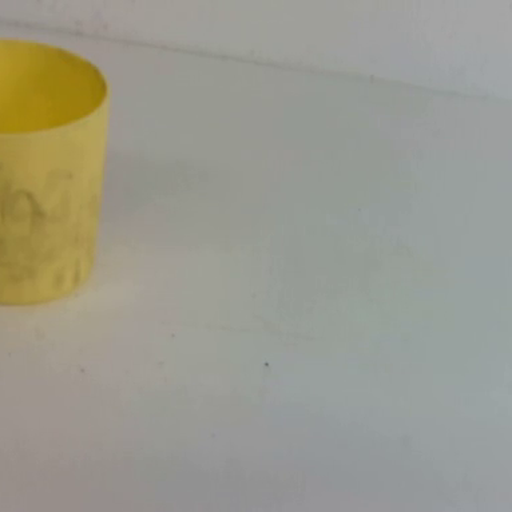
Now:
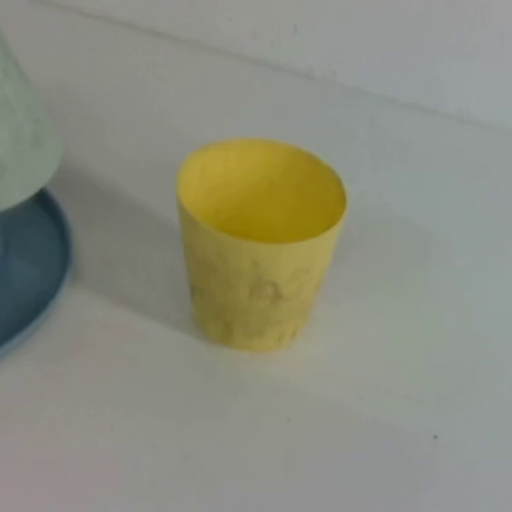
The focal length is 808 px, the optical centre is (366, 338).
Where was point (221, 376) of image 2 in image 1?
out of view
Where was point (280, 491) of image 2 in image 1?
[74, 448]
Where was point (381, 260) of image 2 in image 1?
[181, 198]
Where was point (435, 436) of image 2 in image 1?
[264, 365]
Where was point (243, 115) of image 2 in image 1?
hidden
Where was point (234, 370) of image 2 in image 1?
[4, 326]
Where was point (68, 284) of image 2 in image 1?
out of view
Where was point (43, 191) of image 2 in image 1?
out of view
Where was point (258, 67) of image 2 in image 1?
[17, 29]
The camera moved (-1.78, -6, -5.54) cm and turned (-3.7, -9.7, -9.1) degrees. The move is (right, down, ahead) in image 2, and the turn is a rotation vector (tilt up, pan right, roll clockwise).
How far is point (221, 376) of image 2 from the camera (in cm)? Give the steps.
In image 1: out of view, so can't triangulate
Estimated depth ≈ 39.0 cm
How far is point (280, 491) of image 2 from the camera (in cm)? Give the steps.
In image 1: (74, 448)
Lens distortion: small
Corrected for the turn = (74, 448) rotated by (3.7, 9.7, 9.1) degrees = (213, 357)
Shift in y = 357 - 491 = -134 px
Pixels from centre = 357 - 338 = 19 px
Depth = (focal length * move down - pixels from centre * move ahead) / shift = (808 * (-6) - 19 * (-5.54)) / (-134) = (-4848 - (-105.26)) / (-134) = -4742.74 / (-134) = 35.4 cm
